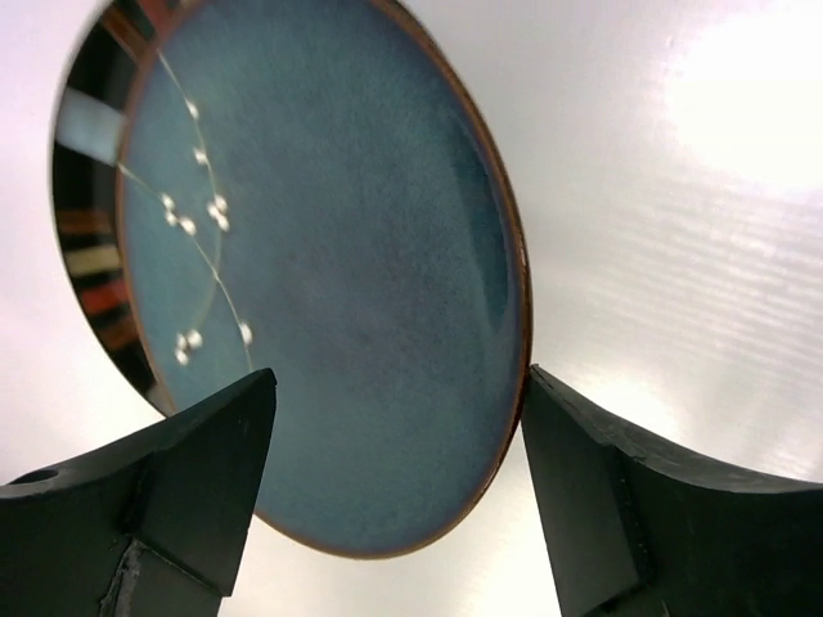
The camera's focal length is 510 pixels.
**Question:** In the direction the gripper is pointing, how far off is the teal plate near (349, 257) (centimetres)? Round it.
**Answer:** Around 5 cm

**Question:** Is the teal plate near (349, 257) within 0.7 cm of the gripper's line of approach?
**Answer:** No

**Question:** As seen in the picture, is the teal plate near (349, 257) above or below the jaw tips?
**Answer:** Above

